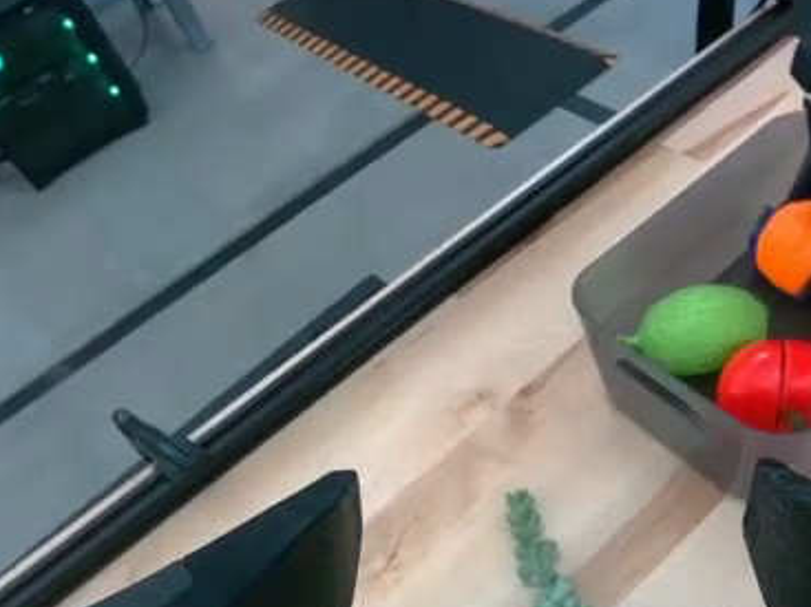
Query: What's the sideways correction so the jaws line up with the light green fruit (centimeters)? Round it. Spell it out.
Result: right: eleven centimetres
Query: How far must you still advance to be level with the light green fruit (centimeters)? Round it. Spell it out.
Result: twenty-seven centimetres
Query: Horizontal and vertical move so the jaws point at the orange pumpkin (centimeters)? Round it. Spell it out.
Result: right: fifteen centimetres, up: zero centimetres
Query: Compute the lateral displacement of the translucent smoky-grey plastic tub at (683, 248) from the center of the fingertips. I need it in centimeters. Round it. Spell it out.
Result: right: ten centimetres
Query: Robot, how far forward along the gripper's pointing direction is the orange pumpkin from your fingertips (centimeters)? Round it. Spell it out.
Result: twenty-seven centimetres
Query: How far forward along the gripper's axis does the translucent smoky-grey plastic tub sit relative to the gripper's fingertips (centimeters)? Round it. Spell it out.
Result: thirty-two centimetres
